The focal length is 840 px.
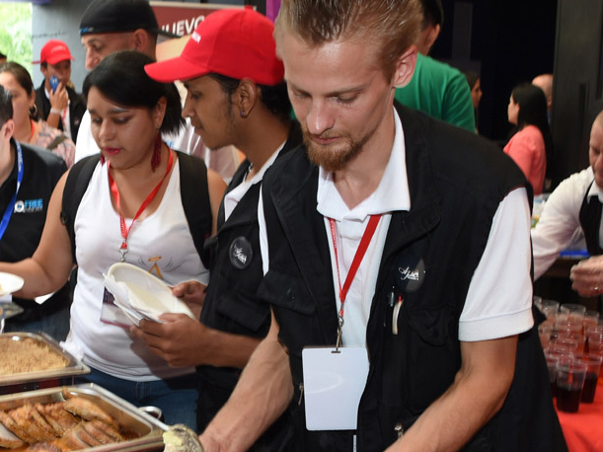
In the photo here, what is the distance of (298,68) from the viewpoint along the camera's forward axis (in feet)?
4.58

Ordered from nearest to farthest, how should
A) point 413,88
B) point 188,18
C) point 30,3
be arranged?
1. point 413,88
2. point 188,18
3. point 30,3

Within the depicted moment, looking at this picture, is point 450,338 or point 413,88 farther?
point 413,88

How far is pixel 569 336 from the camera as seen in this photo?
2677 millimetres

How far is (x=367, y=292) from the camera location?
1.50m

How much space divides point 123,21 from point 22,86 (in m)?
1.53

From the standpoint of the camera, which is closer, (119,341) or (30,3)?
(119,341)

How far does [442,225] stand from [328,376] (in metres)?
0.33

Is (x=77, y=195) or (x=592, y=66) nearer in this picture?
(x=77, y=195)

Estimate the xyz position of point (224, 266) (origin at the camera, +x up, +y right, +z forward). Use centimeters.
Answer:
(-10, -18, 196)

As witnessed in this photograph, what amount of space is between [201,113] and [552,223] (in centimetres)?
195

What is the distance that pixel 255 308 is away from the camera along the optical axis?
197 cm

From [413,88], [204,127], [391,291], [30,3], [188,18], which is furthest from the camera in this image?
[30,3]

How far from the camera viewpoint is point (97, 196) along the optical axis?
2524mm

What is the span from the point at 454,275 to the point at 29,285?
6.24 feet

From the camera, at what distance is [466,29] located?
9.95 metres

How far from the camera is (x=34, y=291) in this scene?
2.90 metres

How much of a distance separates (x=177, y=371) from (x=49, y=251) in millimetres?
724

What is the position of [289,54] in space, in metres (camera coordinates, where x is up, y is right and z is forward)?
(0.28, -0.02, 1.41)

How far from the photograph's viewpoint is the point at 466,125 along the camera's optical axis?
11.8ft

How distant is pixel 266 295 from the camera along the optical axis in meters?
1.59

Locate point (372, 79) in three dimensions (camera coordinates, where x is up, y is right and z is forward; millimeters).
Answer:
(232, 109, 1386)

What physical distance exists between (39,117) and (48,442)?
5.08 meters
